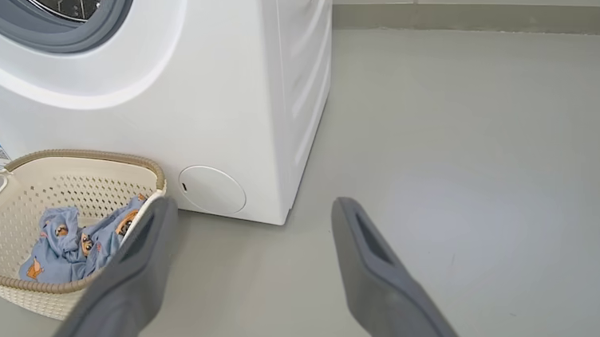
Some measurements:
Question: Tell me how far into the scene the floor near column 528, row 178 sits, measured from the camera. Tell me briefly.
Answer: Roughly 680 mm from the viewpoint.

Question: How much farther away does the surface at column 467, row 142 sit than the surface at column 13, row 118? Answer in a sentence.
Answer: Depth difference is 186 mm.

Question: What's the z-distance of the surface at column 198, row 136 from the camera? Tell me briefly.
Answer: Maybe 504 mm.

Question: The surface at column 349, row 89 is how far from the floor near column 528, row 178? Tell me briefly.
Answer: About 382 mm.

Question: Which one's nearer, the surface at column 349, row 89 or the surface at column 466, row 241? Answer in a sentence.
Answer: The nearer one is the surface at column 466, row 241.

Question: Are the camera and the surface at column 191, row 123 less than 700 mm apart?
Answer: Yes.

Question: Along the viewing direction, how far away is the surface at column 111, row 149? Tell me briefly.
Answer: Estimated at 562 mm.

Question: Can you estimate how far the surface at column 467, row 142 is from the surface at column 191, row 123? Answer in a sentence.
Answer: The distance is about 503 mm.

